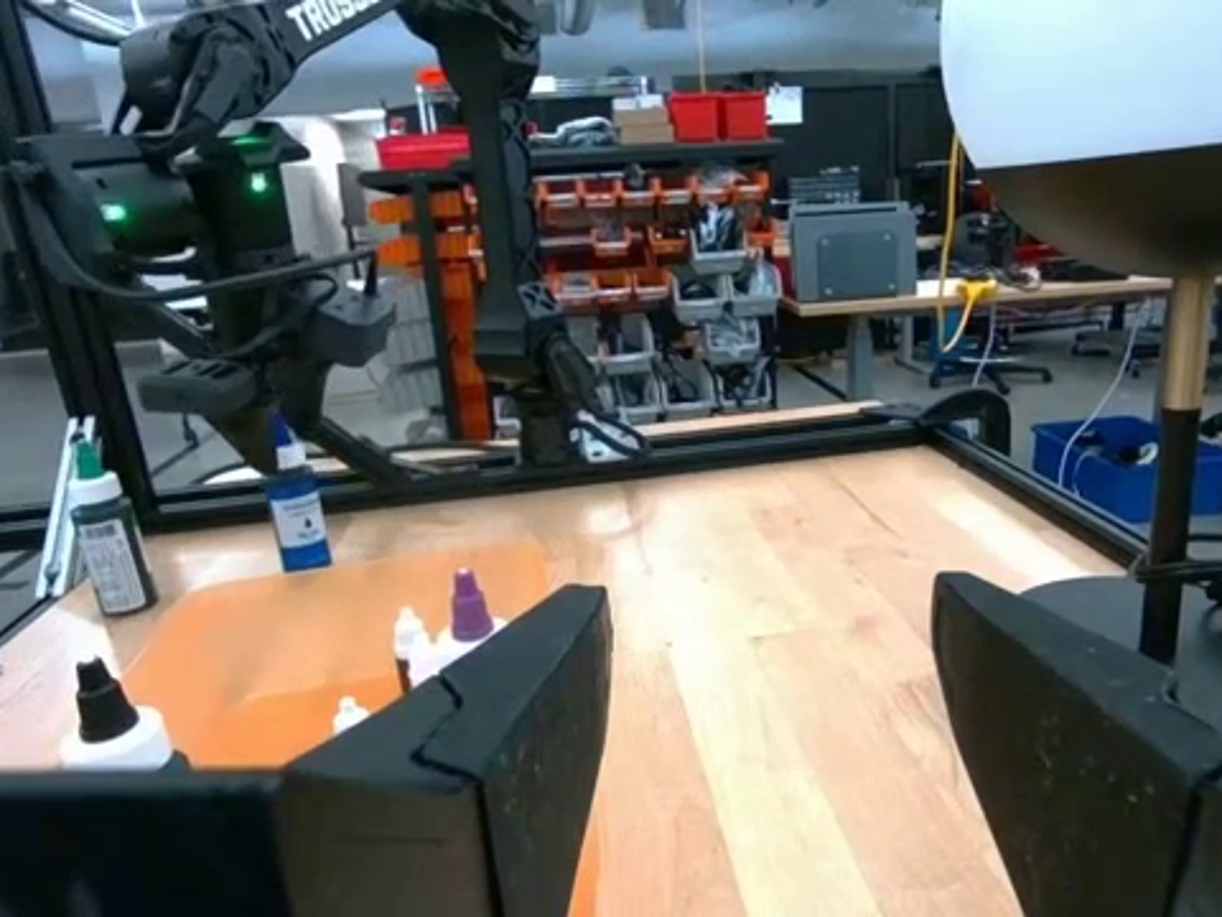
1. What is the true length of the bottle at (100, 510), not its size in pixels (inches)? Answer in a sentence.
I'd guess 4.7 inches.
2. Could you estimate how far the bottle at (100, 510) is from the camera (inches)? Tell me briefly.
21.2 inches.
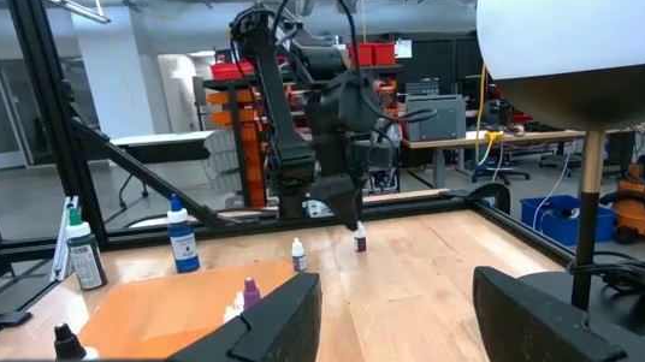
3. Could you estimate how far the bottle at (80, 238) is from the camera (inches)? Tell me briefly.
21.2 inches.
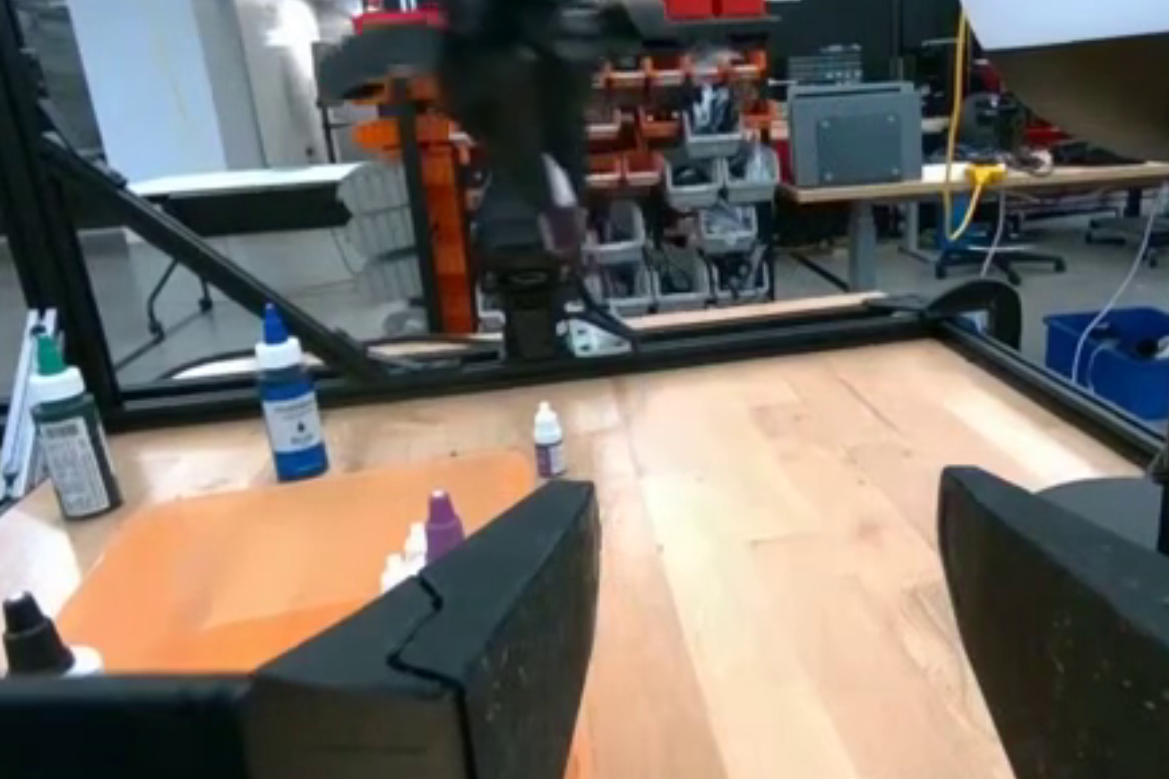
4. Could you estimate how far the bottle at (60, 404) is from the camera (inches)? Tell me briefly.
21.2 inches.
